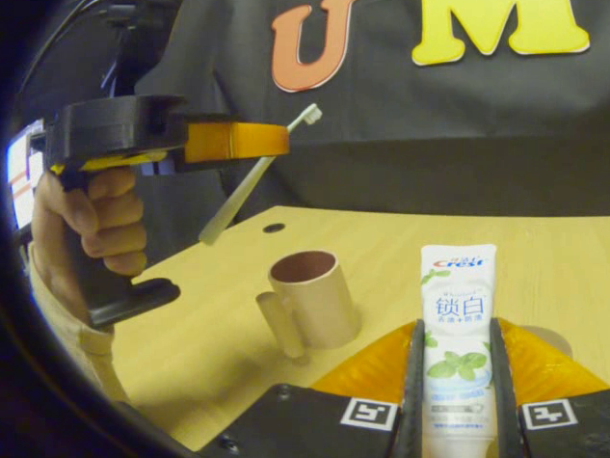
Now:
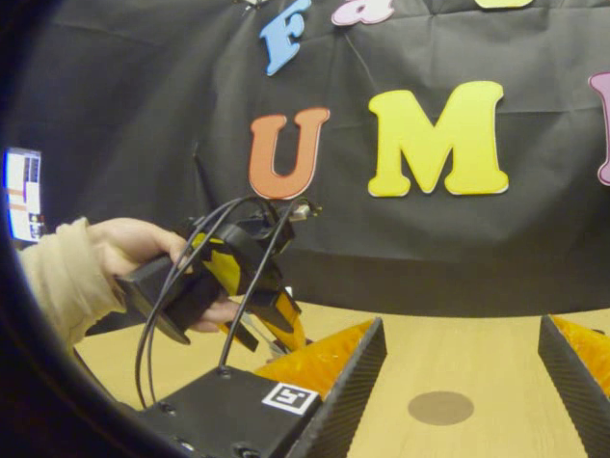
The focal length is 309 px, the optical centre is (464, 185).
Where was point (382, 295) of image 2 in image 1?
[435, 189]
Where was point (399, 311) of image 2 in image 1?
[458, 210]
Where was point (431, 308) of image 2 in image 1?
[495, 204]
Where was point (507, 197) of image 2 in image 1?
[589, 58]
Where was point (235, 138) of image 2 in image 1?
[255, 43]
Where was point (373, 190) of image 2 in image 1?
[419, 58]
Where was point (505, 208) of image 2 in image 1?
[588, 72]
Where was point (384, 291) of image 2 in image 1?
[438, 183]
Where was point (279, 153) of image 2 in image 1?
[305, 42]
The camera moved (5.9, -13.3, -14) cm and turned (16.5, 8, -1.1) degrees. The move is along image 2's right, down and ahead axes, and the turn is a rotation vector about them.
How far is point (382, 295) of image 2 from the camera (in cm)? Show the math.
Same point in image 1: (435, 189)
Lens distortion: too large to triangulate
Depth ≈ 73.1 cm
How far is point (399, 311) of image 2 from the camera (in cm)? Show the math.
Same point in image 1: (458, 210)
Lens distortion: too large to triangulate
Depth ≈ 72.8 cm
